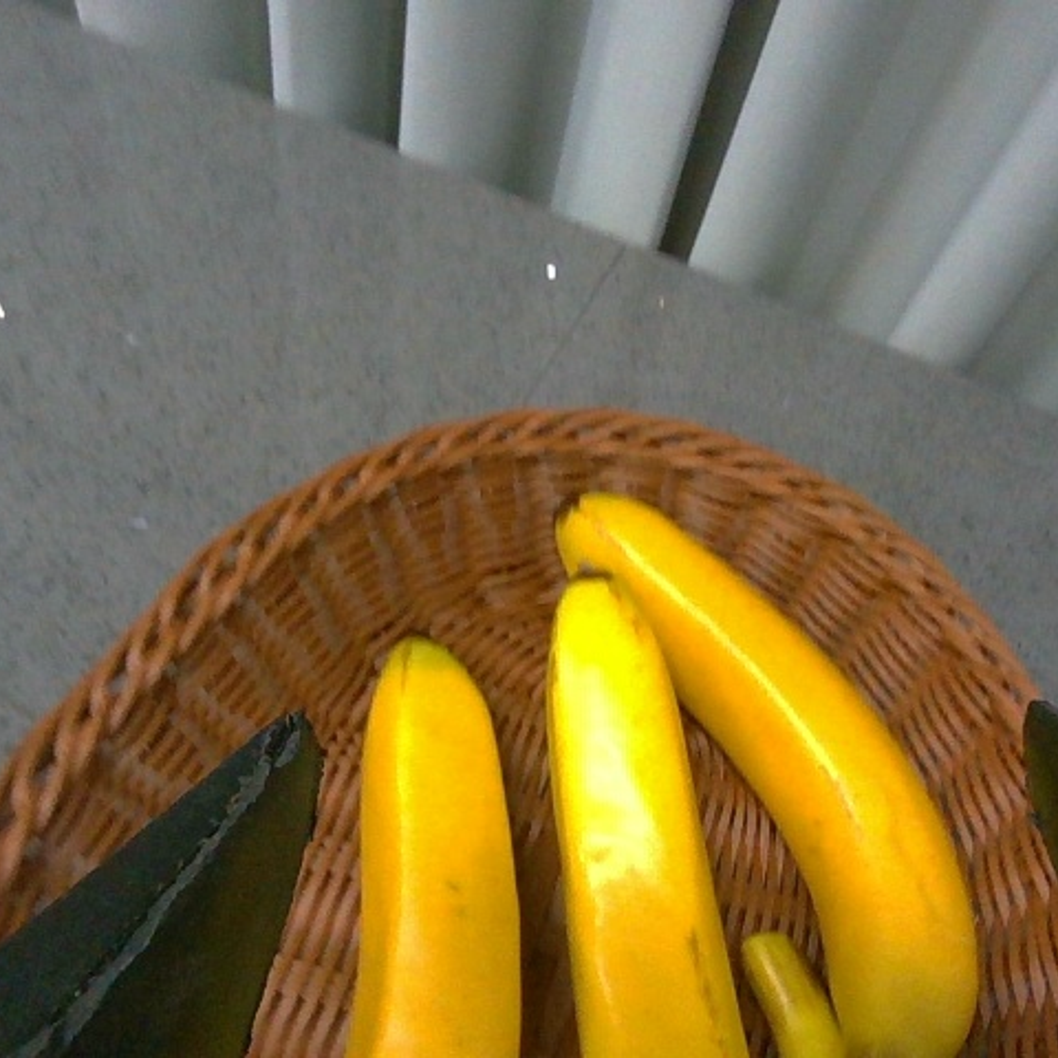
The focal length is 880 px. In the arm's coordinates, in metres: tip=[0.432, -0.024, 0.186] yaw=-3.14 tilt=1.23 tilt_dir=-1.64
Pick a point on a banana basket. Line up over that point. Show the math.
Banana basket: pixel (155, 642)
Going straight down, the gripper lands at: (488, 997)
Error right in the image ≈ -0.090 m
Error up in the image ≈ 0.071 m
Image right, in the arm's axes = (cos(yaw), sin(yaw)) = (cos(-3.14), sin(-3.14)) = (-1.000, -0.002)
Image up, in the arm's axes = (-sin(yaw), cos(yaw)) = (0.002, -1.000)
Move = error right × image right + error up × image up = -0.090 × (-1.000, -0.002) + 0.071 × (0.002, -1.000) = (0.090, -0.071) m
Target = tip + move = (0.432, -0.024) + (0.090, -0.071) = (0.522, -0.095) m
Distance to move = √(0.090² + (-0.071)²) = 0.115 m
Lined up to begin with (within 0.02 m)? 0.115 ≥ 0.02, so no
